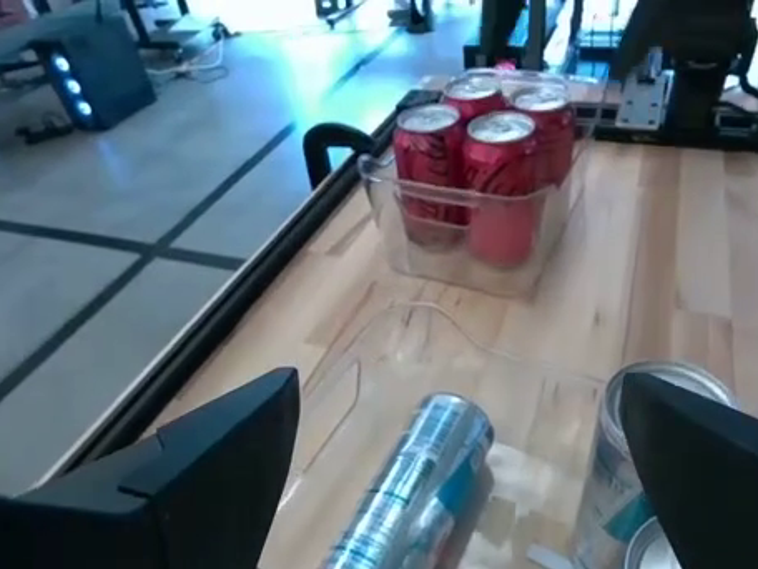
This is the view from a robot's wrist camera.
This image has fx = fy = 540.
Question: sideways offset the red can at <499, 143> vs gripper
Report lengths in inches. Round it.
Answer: right: 2 inches

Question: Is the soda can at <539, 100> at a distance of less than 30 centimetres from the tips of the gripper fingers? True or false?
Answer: false

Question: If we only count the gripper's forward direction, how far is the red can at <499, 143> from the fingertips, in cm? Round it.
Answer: about 35 centimetres

